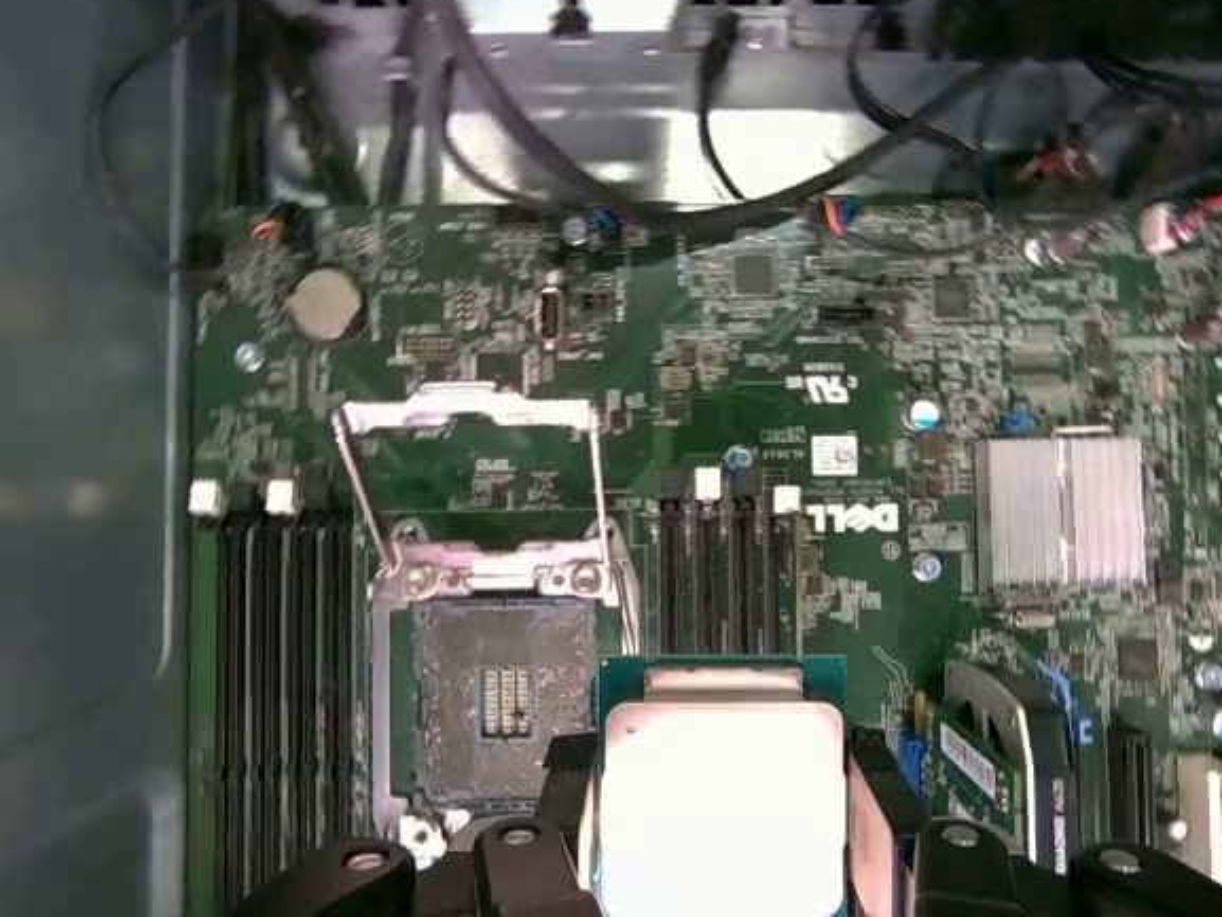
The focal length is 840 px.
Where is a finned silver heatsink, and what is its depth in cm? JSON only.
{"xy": [1068, 509], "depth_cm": 23.3}
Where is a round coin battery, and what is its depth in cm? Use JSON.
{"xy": [325, 301], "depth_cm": 23.8}
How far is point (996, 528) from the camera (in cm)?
23.3
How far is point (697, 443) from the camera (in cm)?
24.3
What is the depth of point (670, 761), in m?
0.15
